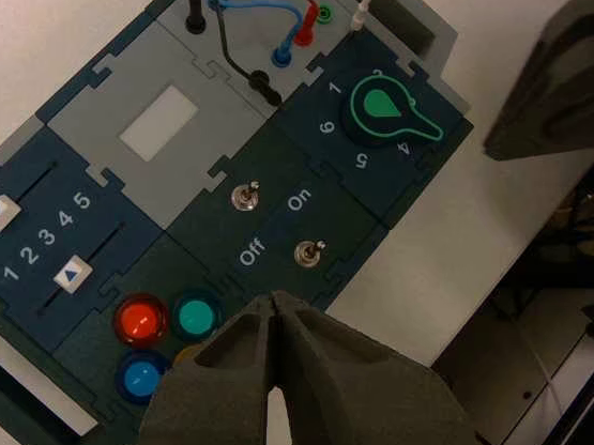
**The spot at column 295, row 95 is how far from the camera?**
12.5 inches.

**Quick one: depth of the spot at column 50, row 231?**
10.5 inches.

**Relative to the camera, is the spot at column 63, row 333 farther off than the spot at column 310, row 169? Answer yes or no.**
No.

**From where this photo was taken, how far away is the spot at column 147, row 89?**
11.6 inches.

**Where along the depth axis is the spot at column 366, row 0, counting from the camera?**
11.6 inches.

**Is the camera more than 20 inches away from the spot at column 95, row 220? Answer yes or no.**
No.

